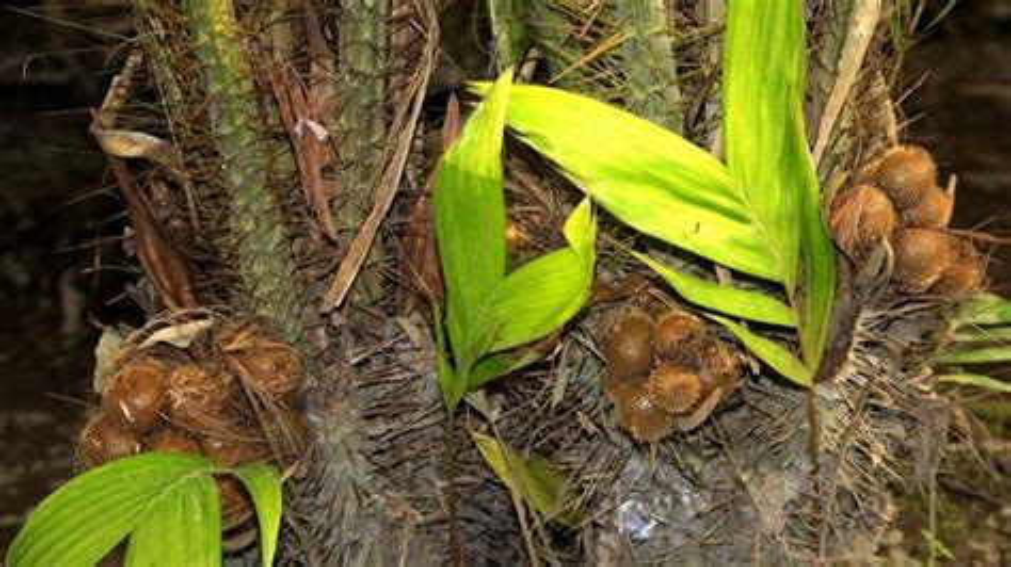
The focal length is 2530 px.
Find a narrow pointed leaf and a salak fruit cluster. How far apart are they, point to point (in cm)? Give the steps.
Narrow pointed leaf: pixel (643, 175), depth ≈ 190.8 cm
Salak fruit cluster: pixel (907, 224), depth ≈ 204.2 cm
Gap across the image ≈ 22.4 cm
Depth gap = 204.2 - 190.8 = 13.4 cm
Total distance = √(gap across the image² + depth gap²) = √(22.4² + 13.4²) = 26.1 cm
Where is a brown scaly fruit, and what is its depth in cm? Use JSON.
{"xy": [137, 395], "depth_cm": 206.3}
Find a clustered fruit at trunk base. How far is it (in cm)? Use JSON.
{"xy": [203, 403], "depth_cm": 207.2}
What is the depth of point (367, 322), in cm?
212.4
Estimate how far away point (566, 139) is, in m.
1.885
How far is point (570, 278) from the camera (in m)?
1.923
